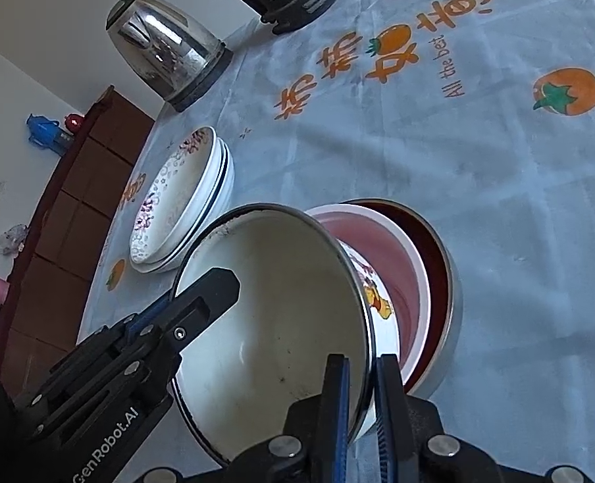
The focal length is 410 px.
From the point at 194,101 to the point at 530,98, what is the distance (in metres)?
0.618

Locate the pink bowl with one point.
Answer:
[385, 270]

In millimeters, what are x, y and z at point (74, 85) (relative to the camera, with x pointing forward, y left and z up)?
(2369, 1593, 1088)

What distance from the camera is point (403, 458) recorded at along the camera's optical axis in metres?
0.071

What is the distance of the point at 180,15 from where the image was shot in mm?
655

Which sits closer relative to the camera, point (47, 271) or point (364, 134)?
point (364, 134)

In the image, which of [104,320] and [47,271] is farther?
[47,271]

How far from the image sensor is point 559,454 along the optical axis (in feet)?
0.473

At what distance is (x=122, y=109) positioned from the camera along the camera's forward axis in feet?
7.942

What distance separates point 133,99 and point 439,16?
2.567m

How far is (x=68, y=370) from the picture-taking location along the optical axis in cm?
16.7

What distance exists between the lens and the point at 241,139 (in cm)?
50.0

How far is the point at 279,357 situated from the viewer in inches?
7.44

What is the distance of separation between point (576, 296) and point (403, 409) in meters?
0.150

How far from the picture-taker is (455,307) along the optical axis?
6.46 inches

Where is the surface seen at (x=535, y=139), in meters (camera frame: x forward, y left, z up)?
(0.233, -0.158, 0.072)

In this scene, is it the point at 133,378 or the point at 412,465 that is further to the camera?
the point at 133,378

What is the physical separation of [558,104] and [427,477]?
270 mm
